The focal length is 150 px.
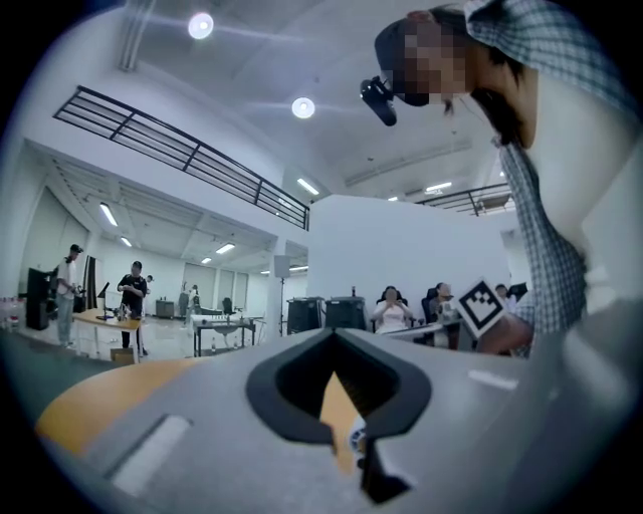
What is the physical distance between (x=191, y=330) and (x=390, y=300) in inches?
168.60

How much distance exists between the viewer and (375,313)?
6.333 ft

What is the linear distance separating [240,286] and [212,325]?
12.459ft

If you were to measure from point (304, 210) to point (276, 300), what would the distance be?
2.37m

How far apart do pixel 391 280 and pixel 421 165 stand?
14.282 feet

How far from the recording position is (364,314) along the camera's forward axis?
207.9 centimetres

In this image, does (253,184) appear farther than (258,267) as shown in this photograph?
No

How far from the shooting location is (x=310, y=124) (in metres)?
3.16

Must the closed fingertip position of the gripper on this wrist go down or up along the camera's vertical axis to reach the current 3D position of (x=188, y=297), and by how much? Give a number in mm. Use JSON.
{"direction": "down", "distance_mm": 1287}

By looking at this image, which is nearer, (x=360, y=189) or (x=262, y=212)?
(x=262, y=212)

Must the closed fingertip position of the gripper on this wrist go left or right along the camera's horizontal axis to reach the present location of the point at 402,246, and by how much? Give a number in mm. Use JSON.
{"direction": "right", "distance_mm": 1272}

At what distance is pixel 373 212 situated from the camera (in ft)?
8.98

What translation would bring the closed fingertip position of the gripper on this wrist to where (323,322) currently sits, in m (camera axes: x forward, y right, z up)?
(2.289, -0.042, -1.068)

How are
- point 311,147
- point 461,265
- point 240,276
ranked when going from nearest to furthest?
point 461,265, point 311,147, point 240,276

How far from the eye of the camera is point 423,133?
3063 millimetres

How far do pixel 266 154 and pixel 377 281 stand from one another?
3.71 m

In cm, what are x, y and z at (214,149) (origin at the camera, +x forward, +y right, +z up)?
(195.3, -191.6, 185.4)

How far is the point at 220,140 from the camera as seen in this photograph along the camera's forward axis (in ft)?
6.95

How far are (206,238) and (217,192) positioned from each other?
64.05 inches

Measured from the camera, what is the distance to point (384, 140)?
3562mm

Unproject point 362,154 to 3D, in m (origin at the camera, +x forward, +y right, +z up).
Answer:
(4.131, 1.155, 3.173)

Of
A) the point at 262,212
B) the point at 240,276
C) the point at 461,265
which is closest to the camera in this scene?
the point at 461,265

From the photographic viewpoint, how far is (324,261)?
3082 millimetres

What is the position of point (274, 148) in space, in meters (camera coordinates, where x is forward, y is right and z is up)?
(3.154, -1.232, 2.645)

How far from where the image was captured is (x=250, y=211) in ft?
7.90

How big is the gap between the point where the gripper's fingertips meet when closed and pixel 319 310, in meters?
2.48

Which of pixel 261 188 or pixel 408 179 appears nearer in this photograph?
pixel 261 188
